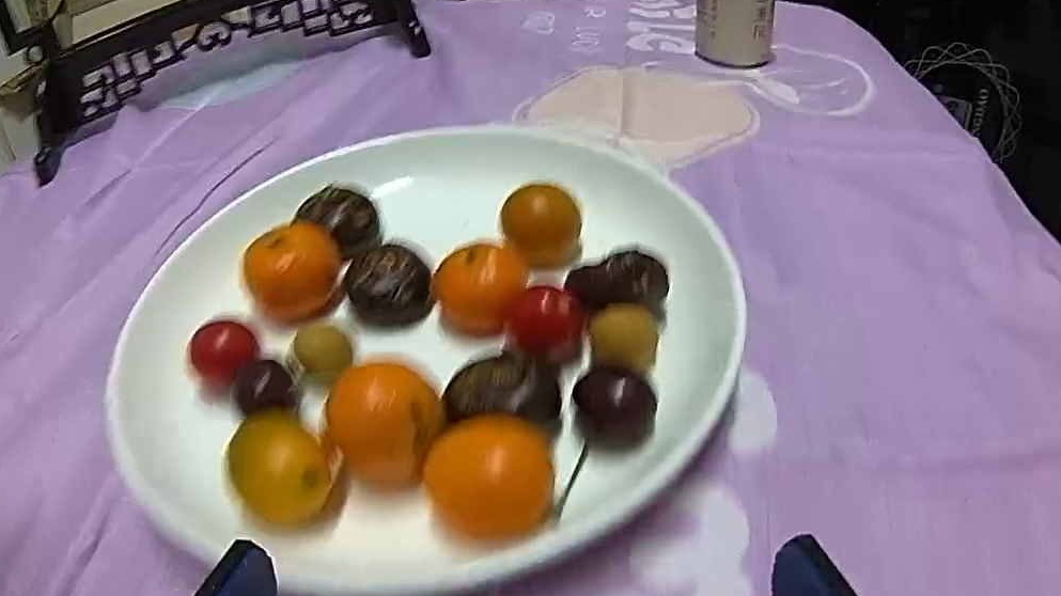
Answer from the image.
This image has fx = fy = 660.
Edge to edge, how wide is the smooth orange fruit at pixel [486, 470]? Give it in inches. About 1.5 in.
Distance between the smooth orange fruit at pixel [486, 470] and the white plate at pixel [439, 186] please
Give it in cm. About 19.8 cm.
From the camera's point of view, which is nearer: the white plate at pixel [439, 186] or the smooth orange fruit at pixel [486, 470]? The smooth orange fruit.
